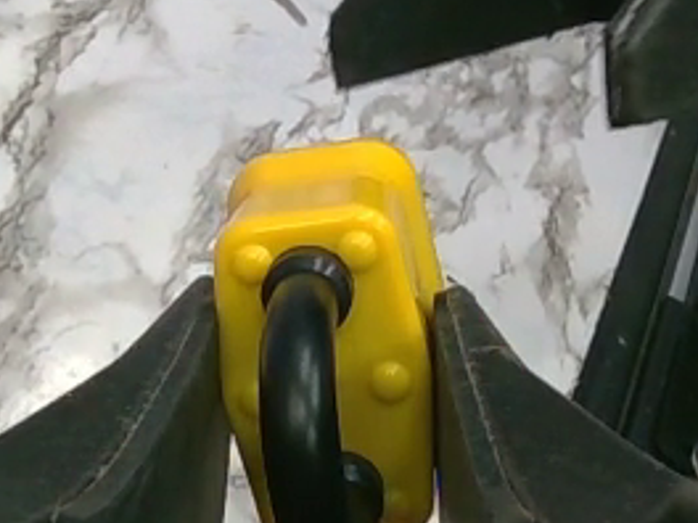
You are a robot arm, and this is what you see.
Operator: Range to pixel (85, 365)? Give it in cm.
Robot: 44 cm.
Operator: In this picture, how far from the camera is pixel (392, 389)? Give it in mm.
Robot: 126 mm.
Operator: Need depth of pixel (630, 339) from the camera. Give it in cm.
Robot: 58 cm.
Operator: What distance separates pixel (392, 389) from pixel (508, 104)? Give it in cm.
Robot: 54 cm.
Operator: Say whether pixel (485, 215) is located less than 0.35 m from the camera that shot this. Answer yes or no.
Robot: No.
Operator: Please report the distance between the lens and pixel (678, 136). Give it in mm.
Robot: 691 mm.
